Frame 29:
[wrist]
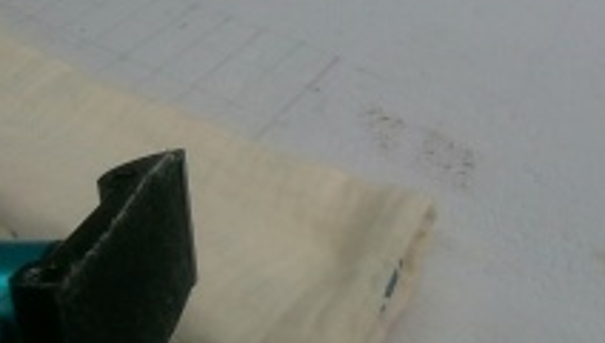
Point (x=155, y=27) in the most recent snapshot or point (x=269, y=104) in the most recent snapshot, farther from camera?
Point (x=155, y=27) in the most recent snapshot
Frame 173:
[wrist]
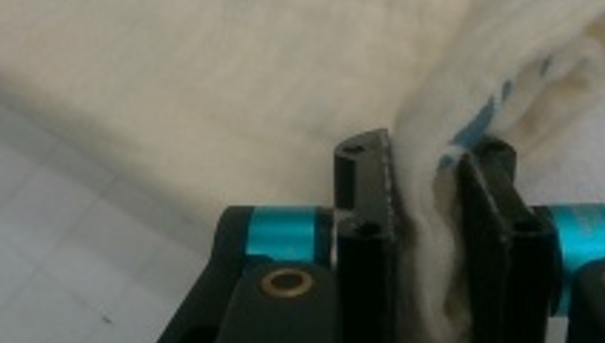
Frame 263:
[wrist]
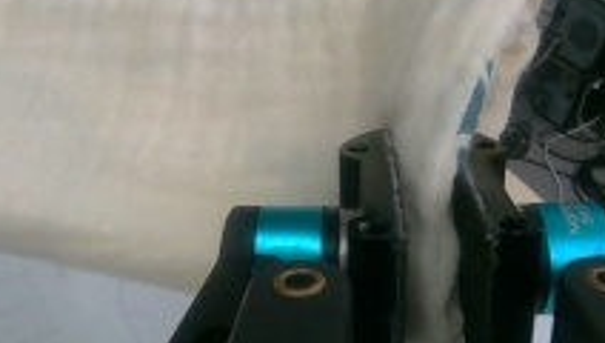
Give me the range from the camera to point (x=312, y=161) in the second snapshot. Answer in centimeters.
~11.3 cm
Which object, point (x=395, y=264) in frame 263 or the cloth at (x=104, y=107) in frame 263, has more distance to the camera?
The cloth at (x=104, y=107) in frame 263
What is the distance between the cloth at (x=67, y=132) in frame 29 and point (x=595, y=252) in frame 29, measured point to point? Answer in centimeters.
~17.3 cm
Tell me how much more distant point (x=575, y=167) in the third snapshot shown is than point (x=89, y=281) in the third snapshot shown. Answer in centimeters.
~121.1 cm
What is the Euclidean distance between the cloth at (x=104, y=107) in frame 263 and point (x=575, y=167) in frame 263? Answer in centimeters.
~160.9 cm
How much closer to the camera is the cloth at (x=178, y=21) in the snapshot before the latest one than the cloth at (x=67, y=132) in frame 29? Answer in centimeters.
6.2 cm
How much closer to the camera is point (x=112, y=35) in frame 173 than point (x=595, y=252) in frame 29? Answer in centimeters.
4.2 cm
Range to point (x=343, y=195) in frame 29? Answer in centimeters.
~18.4 cm
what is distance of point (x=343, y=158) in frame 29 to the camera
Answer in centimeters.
~22.2 cm
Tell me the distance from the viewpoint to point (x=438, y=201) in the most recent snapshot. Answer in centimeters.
~7.5 cm
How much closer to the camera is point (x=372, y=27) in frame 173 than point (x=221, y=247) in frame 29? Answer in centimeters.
4.9 cm
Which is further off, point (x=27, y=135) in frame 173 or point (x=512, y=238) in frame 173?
Point (x=27, y=135) in frame 173
